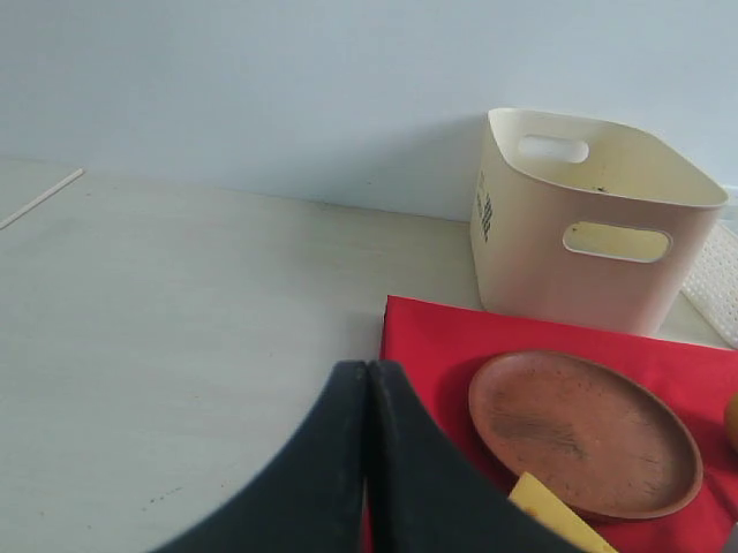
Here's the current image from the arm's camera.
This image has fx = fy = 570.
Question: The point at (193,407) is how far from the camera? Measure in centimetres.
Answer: 38.4

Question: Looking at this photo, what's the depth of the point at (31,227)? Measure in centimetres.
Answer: 56.7

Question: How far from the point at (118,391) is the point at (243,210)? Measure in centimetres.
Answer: 30.8

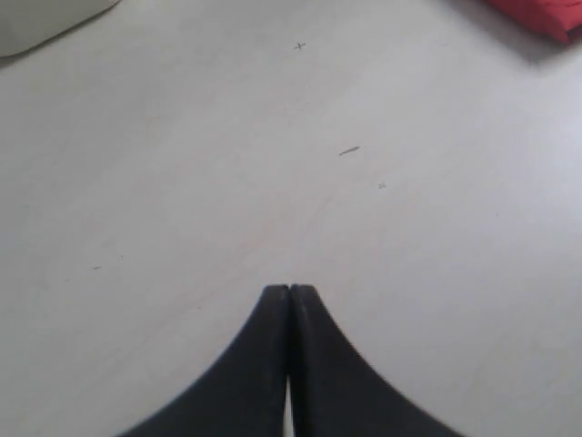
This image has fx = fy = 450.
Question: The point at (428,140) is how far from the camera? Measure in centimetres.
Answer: 27.0

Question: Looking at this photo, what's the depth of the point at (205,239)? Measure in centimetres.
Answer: 25.2

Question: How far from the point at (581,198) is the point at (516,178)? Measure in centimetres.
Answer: 3.2

